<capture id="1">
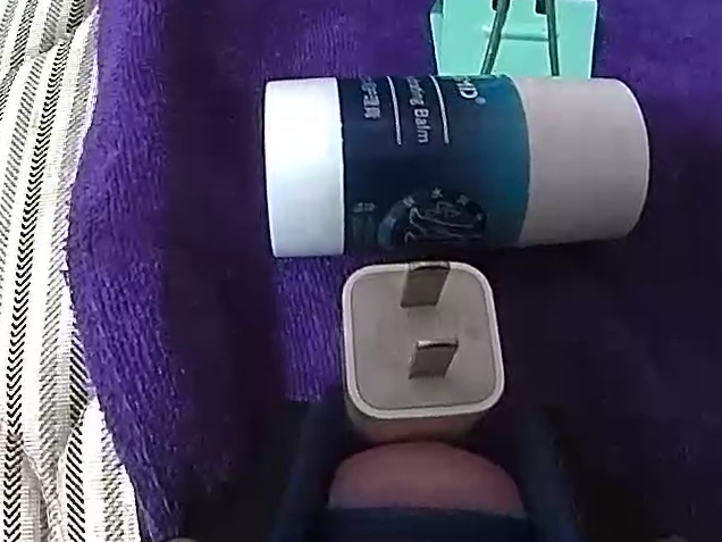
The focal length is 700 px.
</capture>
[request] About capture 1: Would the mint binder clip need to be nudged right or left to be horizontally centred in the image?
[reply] left
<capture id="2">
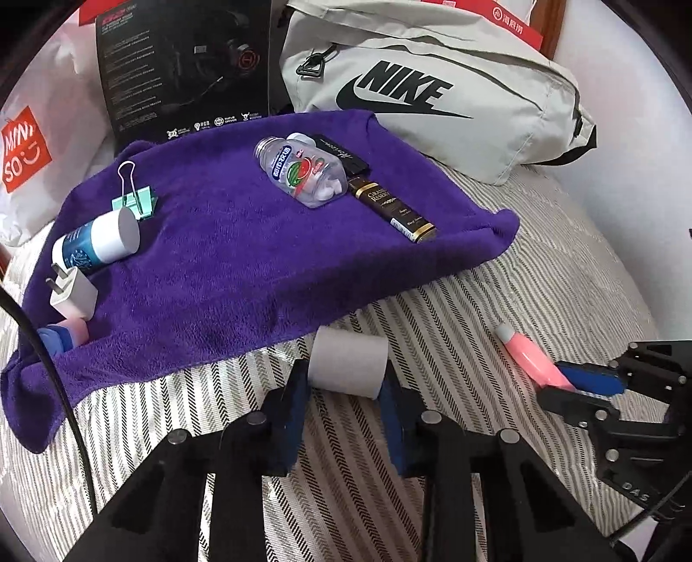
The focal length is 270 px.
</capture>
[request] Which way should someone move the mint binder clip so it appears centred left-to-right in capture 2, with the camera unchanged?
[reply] right
